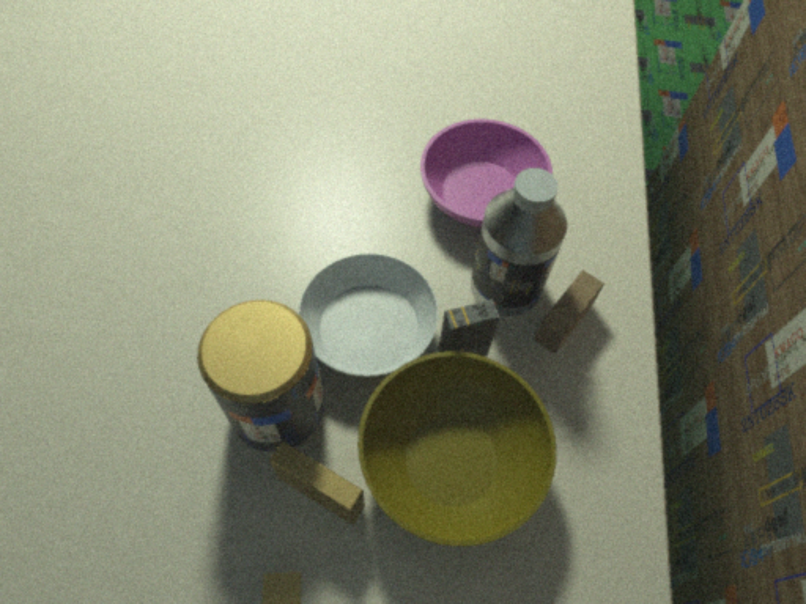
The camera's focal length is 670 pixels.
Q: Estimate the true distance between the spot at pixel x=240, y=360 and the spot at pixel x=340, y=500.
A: 11.4 cm
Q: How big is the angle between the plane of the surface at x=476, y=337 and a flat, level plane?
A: 90 deg
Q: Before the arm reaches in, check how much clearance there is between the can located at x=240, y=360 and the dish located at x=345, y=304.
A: 0.5 cm
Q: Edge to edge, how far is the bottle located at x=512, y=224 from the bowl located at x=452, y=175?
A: 0.9 cm
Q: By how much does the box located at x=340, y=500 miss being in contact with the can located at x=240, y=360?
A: 0.7 cm
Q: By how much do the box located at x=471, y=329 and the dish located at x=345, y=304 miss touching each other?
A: 0.4 cm
